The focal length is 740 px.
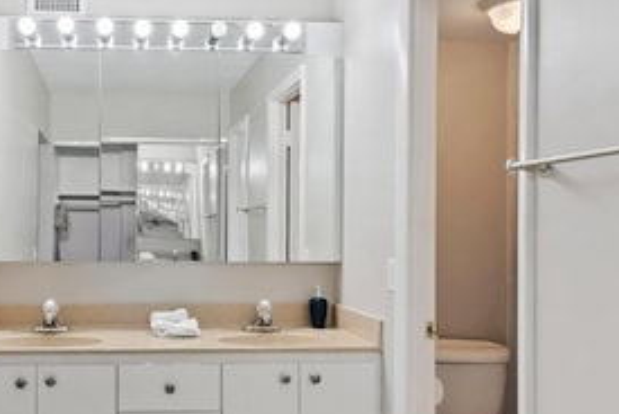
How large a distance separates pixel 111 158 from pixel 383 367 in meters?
1.35

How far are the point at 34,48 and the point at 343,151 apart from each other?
4.35 feet

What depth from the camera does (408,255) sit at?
2422 mm

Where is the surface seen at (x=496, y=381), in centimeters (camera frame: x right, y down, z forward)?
(74, 72, 328)

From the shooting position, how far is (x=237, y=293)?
3142 millimetres

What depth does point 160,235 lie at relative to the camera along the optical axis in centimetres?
304

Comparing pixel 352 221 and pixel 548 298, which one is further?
pixel 352 221

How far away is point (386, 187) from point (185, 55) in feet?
3.47

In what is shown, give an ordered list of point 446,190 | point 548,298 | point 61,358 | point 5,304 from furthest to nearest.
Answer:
point 446,190, point 5,304, point 61,358, point 548,298

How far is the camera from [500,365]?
3286mm

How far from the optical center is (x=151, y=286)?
3.05m

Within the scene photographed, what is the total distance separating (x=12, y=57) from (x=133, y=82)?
1.66 feet

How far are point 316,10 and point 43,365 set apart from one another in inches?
73.1

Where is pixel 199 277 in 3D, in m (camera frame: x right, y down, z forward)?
(-0.47, 0.30, 3.11)

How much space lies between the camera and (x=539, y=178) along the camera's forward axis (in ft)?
5.59

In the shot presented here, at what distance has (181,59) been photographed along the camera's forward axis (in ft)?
10.1

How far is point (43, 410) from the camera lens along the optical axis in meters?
2.41

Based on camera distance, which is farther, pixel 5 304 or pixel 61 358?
pixel 5 304

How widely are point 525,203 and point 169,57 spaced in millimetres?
1793

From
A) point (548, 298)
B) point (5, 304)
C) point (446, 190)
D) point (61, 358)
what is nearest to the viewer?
point (548, 298)

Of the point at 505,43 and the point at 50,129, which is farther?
the point at 505,43

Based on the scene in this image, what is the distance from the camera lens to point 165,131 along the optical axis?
306 centimetres

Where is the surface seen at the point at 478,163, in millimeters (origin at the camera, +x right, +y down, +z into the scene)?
(760, -205, 3703)
